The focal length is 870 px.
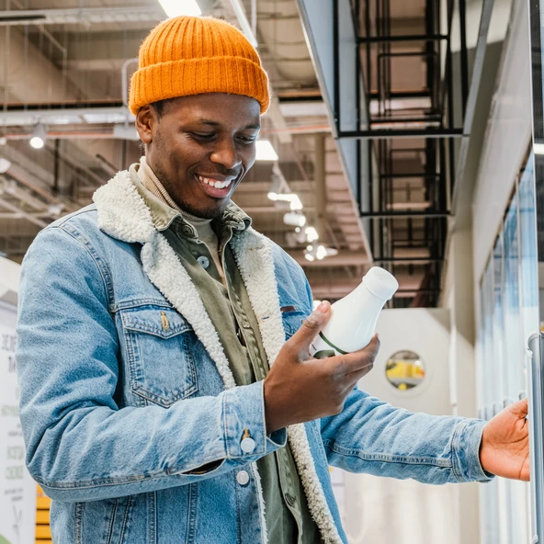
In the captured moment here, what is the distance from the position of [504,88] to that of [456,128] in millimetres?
374

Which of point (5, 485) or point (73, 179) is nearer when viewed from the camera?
point (5, 485)

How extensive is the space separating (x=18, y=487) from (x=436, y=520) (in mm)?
3545

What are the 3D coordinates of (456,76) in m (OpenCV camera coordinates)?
(0.99, -1.05, 4.68)

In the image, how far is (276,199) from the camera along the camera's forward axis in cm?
1082

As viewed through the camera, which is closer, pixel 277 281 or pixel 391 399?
pixel 277 281

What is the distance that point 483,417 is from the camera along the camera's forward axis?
244 inches

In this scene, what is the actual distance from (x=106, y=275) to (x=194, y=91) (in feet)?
1.11

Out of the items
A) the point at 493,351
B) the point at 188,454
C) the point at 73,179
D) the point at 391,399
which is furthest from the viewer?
the point at 73,179

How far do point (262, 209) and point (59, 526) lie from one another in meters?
12.8

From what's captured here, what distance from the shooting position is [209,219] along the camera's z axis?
4.95 feet

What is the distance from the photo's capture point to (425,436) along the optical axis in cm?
146

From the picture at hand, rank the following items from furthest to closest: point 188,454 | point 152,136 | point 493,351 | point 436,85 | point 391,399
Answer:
point 391,399 → point 436,85 → point 493,351 → point 152,136 → point 188,454

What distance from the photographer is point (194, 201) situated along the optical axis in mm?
1459

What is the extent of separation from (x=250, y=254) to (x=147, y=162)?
0.80 ft

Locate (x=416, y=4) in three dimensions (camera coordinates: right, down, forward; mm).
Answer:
(1462, -2706, 8766)

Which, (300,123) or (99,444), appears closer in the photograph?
(99,444)

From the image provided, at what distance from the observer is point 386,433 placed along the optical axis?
1515 millimetres

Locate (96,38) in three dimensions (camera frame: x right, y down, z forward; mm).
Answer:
(-1710, -2285, 8505)

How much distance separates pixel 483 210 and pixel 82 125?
5975 mm

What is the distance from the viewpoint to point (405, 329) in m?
8.35

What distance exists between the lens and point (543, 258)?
1.22 metres

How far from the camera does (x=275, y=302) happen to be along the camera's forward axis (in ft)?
4.88
